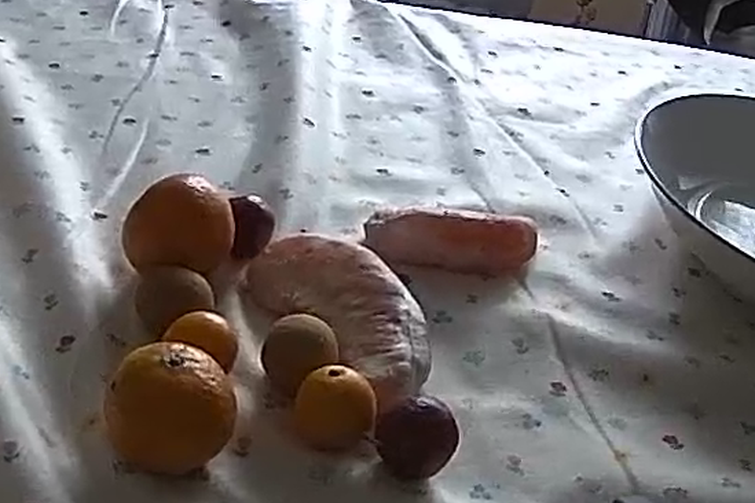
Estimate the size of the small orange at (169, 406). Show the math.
Actual size ~ 3.9 cm
Edges: (169, 342), (169, 474)
Size in pixels = 474 - 342 = 132 px
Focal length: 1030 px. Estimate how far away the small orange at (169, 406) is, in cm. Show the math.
Distance from the camera = focal length * actual size / size in pixels = 1030 * 3.9 / 132 = 30.4 cm
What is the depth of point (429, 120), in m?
0.539
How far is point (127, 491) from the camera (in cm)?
29.8
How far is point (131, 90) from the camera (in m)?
0.534
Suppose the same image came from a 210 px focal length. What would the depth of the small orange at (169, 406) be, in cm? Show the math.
Distance from the camera = focal length * actual size / size in pixels = 210 * 3.9 / 132 = 6.2 cm
